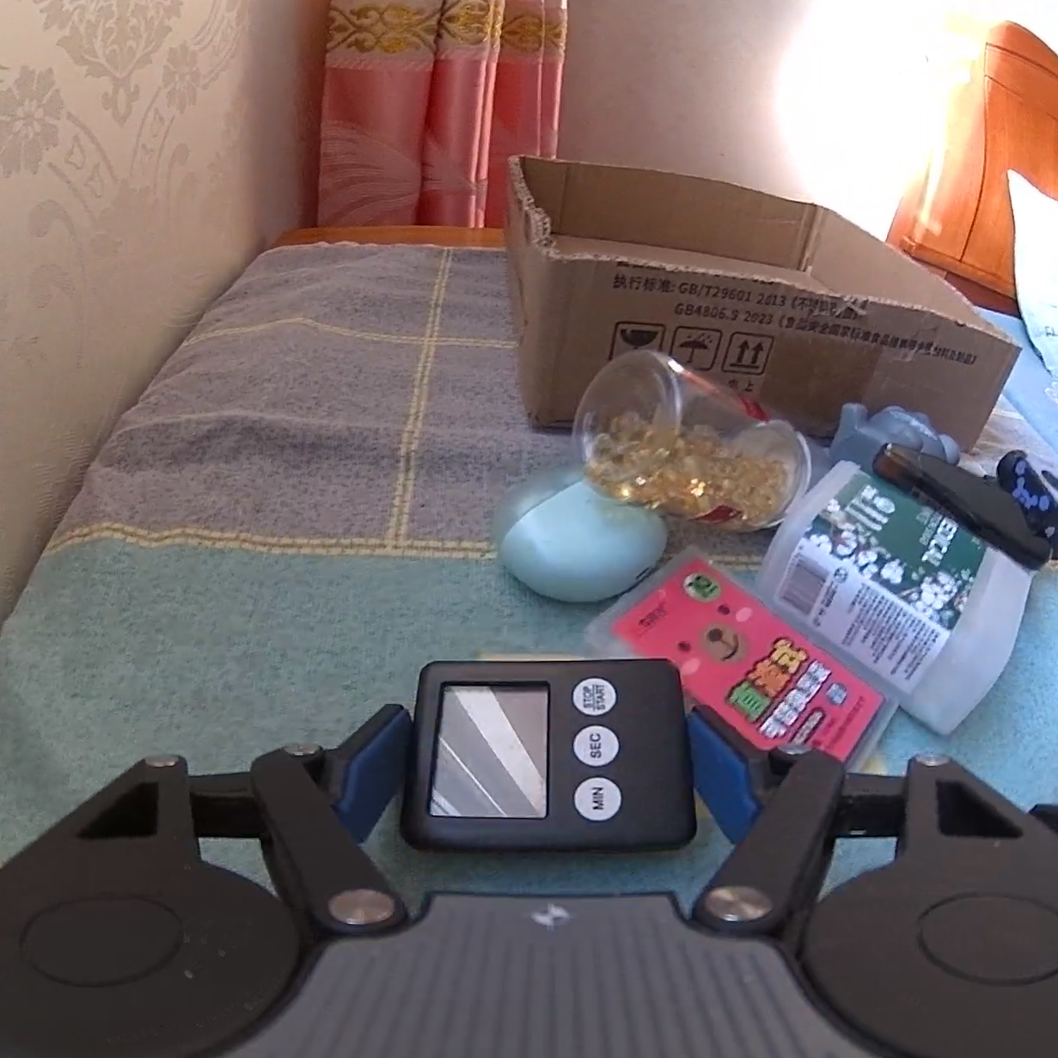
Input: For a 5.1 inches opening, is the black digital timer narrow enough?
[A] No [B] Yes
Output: B
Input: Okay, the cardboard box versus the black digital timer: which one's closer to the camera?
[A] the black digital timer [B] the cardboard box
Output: A
